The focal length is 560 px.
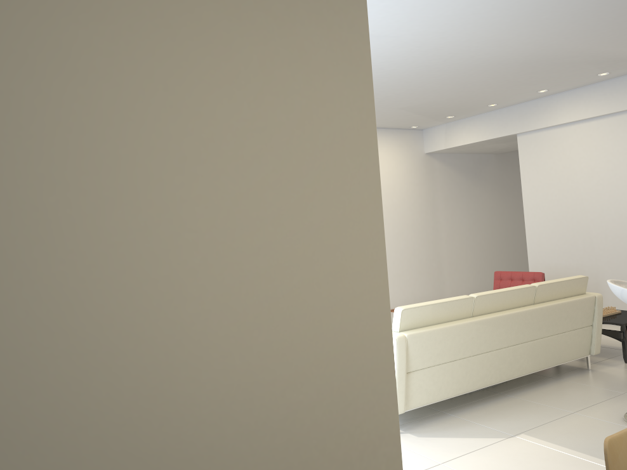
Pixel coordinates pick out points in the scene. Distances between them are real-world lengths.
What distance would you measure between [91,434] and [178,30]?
1197 mm

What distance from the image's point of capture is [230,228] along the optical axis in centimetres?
179

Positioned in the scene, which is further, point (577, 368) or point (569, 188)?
point (569, 188)

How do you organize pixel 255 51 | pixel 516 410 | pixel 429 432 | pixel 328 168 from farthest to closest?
pixel 516 410, pixel 429 432, pixel 328 168, pixel 255 51

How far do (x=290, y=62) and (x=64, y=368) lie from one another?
1.19 meters

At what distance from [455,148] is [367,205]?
8.02 meters

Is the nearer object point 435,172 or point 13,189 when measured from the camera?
point 13,189

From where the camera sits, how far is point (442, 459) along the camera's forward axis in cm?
375

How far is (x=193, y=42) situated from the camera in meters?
1.73

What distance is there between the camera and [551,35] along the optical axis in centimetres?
514

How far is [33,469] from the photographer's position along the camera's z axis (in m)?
1.48

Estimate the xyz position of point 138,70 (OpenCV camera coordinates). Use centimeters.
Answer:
(-52, -49, 164)

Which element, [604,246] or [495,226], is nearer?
[604,246]

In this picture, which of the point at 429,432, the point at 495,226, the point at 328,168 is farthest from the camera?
the point at 495,226

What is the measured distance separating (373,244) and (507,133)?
23.6ft

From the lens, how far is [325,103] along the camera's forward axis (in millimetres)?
1987

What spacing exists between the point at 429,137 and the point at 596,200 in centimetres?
322

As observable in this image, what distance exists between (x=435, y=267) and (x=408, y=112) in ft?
10.1

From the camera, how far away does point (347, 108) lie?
6.69 feet

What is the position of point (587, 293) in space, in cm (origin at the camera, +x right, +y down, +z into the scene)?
(263, 56, 546)

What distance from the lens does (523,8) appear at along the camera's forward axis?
4.41 meters

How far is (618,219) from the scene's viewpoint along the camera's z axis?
7.30 m

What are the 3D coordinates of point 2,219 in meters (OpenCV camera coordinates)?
(-0.81, -0.04, 1.45)
